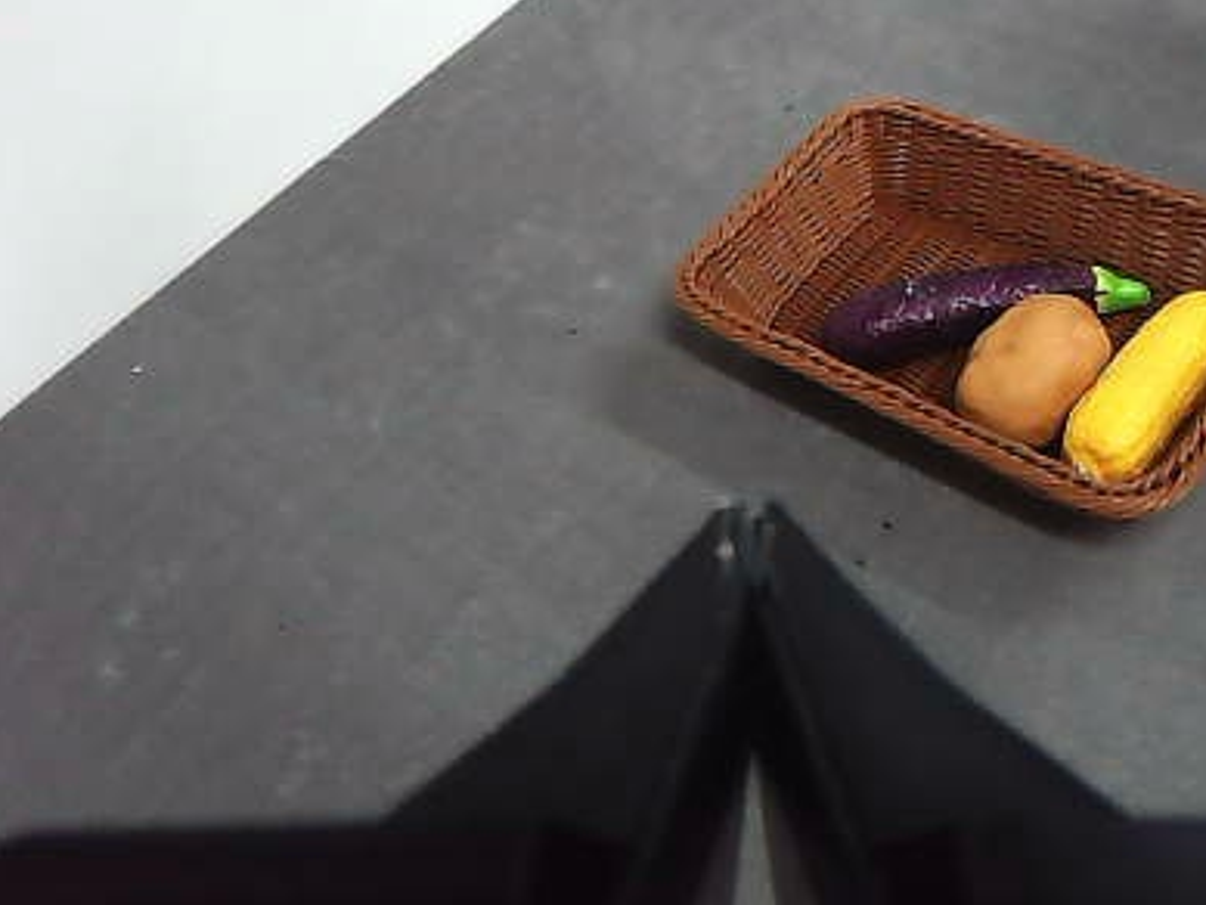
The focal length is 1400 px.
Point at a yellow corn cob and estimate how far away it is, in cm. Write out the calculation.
Pixel: (1145, 382)
Edges: (1113, 354), (1189, 413)
Span in the image = sqrt((1189 - 1113)^2 + (413 - 354)^2) = 96 px
Actual span: about 4.3 cm
Depth = focal length * actual span / span in the image = 1400 * 4.3 / 96 = 62.7 cm
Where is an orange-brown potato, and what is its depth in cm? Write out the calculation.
Pixel: (1037, 370)
Edges: (984, 331), (1077, 398)
Span in the image = sqrt((1077 - 984)^2 + (398 - 331)^2) = 115 px
Actual span: about 5.4 cm
Depth = focal length * actual span / span in the image = 1400 * 5.4 / 115 = 65.7 cm
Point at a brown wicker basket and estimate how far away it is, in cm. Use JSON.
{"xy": [1009, 299], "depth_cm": 70.8}
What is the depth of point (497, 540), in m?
0.72
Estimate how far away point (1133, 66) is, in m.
0.87
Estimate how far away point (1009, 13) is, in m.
0.93
